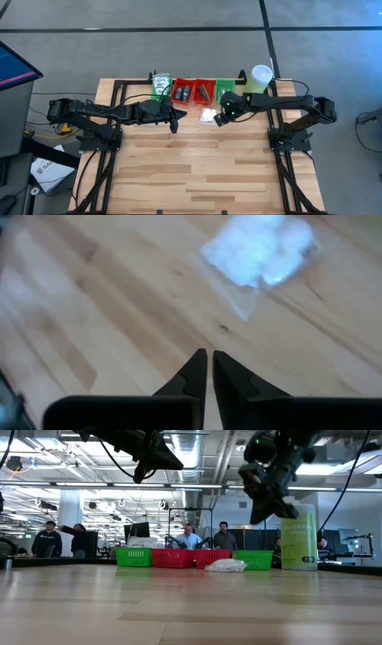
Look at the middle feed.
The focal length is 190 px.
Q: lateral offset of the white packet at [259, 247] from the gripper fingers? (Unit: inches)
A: 1.9 in right, roughly.
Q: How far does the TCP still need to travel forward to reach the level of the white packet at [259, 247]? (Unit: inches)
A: 3.4 in in the pointing direction.
